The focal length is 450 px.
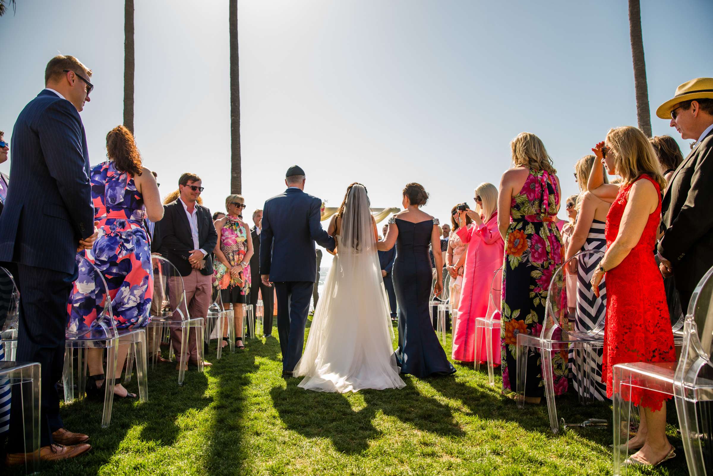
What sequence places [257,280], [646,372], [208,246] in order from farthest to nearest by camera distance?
[257,280], [208,246], [646,372]

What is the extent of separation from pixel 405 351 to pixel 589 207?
8.33ft

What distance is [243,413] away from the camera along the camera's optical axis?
3826 mm

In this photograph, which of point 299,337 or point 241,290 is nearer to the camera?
point 299,337

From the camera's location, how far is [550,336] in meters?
3.34

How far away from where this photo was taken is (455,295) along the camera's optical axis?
7582 millimetres

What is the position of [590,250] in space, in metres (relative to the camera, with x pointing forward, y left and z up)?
(4.10, -2.11, -0.11)

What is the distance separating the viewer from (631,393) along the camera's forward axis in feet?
8.32

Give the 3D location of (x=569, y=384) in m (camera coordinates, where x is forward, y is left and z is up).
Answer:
(4.51, -2.11, -1.45)

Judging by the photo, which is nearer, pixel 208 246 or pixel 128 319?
pixel 128 319

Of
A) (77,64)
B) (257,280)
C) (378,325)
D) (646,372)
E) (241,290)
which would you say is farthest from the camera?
(257,280)

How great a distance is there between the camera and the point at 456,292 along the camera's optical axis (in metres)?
7.57

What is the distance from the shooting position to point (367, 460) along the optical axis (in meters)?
2.79

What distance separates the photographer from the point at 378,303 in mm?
5121

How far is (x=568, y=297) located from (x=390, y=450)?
7.06 feet

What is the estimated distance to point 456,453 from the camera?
2906mm

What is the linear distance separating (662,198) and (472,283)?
3113 millimetres

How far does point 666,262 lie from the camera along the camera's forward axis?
3121 mm

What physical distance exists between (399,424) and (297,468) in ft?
3.39

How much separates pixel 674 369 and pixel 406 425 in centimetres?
185

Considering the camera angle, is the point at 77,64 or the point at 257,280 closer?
the point at 77,64

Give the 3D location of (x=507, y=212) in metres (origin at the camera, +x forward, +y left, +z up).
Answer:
(4.09, -1.36, 0.23)

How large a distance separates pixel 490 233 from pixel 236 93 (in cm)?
895
